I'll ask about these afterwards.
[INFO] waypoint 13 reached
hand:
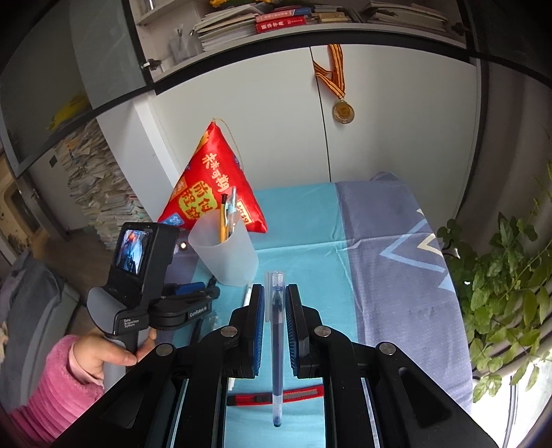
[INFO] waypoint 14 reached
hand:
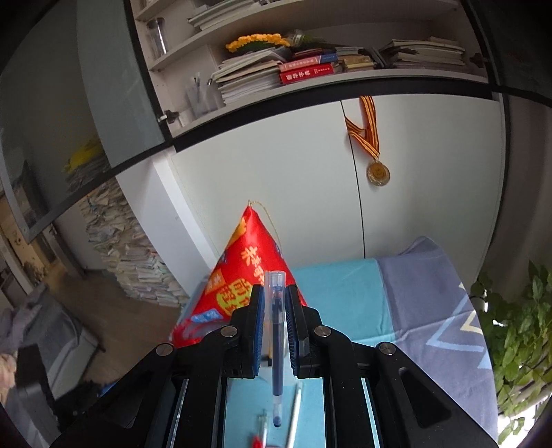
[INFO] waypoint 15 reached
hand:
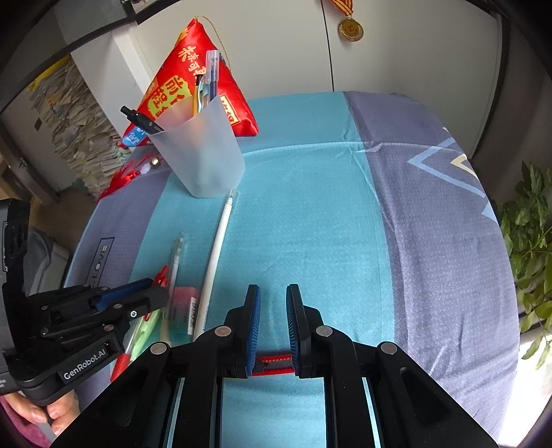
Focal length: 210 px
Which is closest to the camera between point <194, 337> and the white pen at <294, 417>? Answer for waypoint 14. The white pen at <294, 417>.
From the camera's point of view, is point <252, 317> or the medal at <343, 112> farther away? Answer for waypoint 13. The medal at <343, 112>.
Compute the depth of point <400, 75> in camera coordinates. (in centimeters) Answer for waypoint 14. Approx. 33.4 cm.
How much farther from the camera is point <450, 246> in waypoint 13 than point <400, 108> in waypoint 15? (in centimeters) 19.2 cm.
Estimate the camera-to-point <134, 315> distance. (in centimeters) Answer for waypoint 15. Approx. 11.4 cm.
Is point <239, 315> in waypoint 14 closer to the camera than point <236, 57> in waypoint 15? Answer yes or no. Yes.
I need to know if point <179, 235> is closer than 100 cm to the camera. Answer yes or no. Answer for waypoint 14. Yes.
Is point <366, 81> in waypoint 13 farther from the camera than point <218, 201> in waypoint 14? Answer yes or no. No.
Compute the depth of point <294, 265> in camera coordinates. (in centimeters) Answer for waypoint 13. Approx. 31.0 cm.
